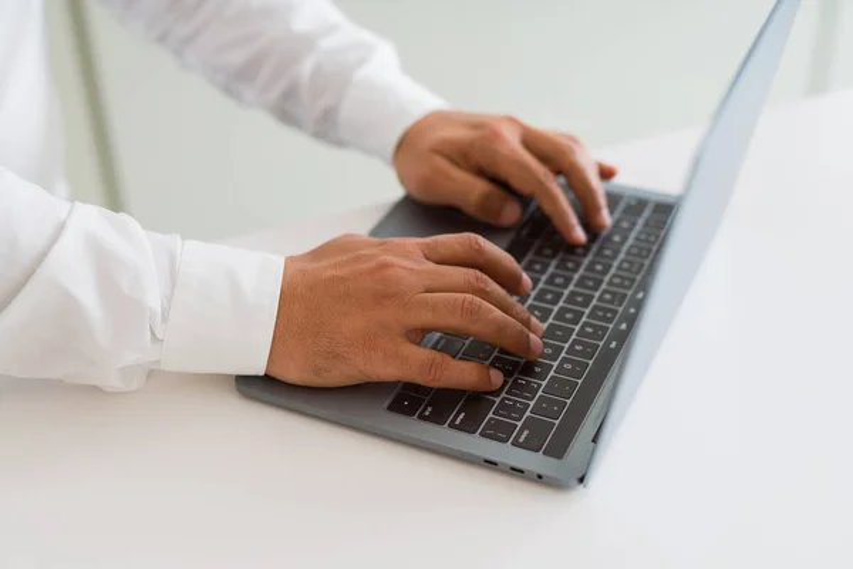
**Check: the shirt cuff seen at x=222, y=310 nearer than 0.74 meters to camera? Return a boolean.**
False

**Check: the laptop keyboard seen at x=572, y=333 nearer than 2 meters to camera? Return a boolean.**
True

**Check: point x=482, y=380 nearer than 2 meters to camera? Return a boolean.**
True

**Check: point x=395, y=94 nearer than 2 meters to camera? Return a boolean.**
True

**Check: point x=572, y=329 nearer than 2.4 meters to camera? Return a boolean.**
True

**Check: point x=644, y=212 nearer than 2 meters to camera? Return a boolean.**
True

